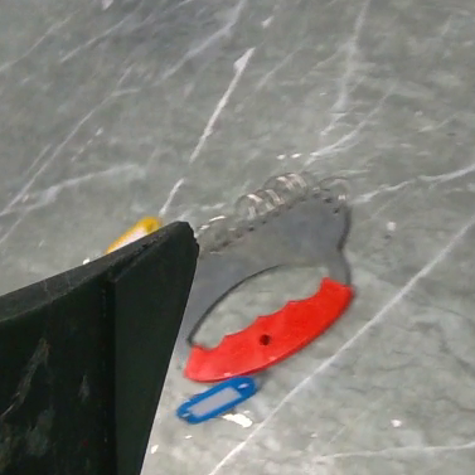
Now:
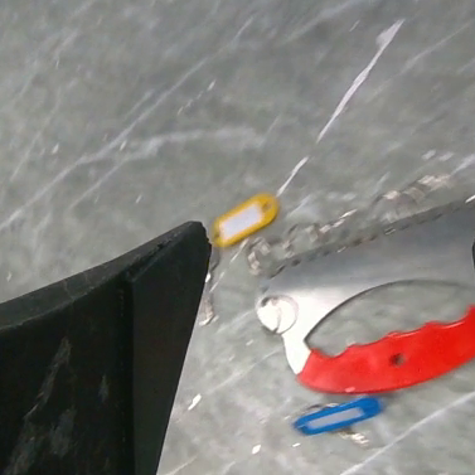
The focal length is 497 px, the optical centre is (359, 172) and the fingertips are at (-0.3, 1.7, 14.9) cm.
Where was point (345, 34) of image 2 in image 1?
[208, 67]
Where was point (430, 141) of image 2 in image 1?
[283, 144]
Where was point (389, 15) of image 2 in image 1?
[243, 44]
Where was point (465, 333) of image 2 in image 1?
[320, 305]
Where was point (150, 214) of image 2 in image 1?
[52, 255]
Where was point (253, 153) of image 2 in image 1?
[138, 183]
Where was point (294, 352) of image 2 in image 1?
[180, 351]
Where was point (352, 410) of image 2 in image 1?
[232, 393]
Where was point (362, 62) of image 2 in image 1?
[223, 88]
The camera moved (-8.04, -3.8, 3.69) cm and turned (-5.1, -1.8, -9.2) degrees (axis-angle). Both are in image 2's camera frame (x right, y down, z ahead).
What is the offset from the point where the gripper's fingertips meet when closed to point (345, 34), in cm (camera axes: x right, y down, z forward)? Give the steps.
In image 1: (208, 67)
Lens distortion: small
Without the rotation = (208, 67) rotated by (5.1, 1.8, 9.2) degrees = (244, -1)
Parallax in x = 244 - 345 = -101 px
Pixels from centre = 244 - 359 = -115 px
Depth = (focal length * move right - pixels from centre * move ahead) / parallax = (497 * (-8.04) - (-115) * 3.69) / (-101) = (-3995.88 - (-424.35)) / (-101) = -3571.53 / (-101) = 35.4 cm
Right of the camera = (x - centre x) * depth / focal length = (345 - 359) * 35.4 / 497 = -1.0 cm
Down from the camera = (y - centre y) * depth / focal length = (34 - 172) * 35.4 / 497 = -9.8 cm
From the fingertips = (right, down, depth) - fingertips = (-1.0, -9.8, 35.4) - (-0.3, 1.7, 14.9) = (-0.7, -11.5, 20.5) cm
Between the fingers? no
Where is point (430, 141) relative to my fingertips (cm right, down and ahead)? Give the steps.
In image 1: (283, 144)
Lens distortion: small
Without the rotation = (283, 144) rotated by (5.1, 1.8, 9.2) degrees = (307, 89)
Parallax in x = 307 - 430 = -123 px
Pixels from centre = 307 - 359 = -52 px
Depth = (focal length * move right - pixels from centre * move ahead) / parallax = (497 * (-8.04) - (-52) * 3.69) / (-123) = (-3995.88 - (-191.88)) / (-123) = -3804 / (-123) = 30.9 cm
Right of the camera = (x - centre x) * depth / focal length = (430 - 359) * 30.9 / 497 = 4.4 cm
Down from the camera = (y - centre y) * depth / focal length = (141 - 172) * 30.9 / 497 = -1.9 cm
From the fingertips = (right, down, depth) - fingertips = (4.4, -1.9, 30.9) - (-0.3, 1.7, 14.9) = (4.7, -3.6, 16.0) cm
Between the fingers? no
